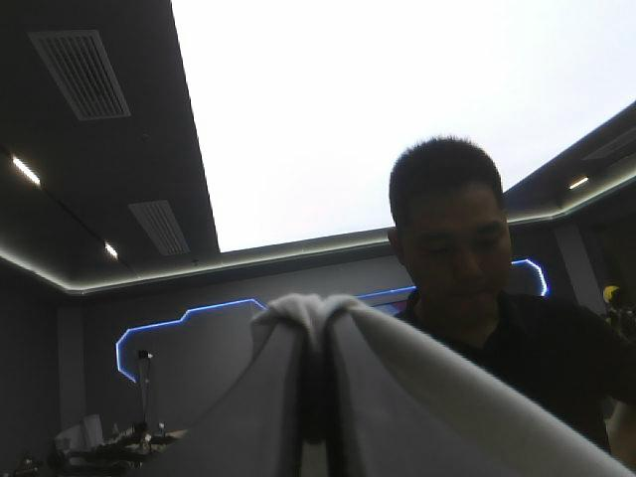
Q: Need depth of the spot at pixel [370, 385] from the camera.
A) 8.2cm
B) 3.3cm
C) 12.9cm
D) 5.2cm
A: A) 8.2cm
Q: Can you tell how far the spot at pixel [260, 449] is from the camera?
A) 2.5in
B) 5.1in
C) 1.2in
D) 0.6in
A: A) 2.5in
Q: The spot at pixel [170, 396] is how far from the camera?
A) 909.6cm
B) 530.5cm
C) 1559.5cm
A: B) 530.5cm
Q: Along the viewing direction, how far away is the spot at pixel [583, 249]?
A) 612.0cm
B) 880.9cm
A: A) 612.0cm
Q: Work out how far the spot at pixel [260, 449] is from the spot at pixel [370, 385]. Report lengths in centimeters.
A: 2.5cm
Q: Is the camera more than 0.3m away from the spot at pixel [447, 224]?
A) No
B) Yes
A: B) Yes
